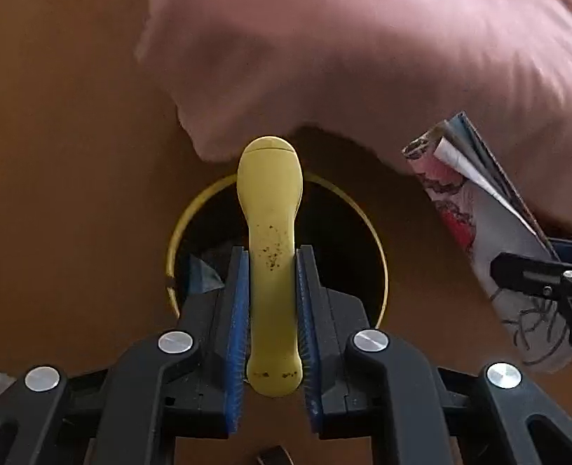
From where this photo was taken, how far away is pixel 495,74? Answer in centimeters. 37.2
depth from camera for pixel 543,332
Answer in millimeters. 196
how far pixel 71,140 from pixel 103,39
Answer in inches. 8.8
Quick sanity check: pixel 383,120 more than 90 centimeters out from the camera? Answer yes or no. no
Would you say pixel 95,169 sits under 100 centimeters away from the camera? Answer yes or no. yes
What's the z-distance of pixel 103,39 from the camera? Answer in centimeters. 71.5
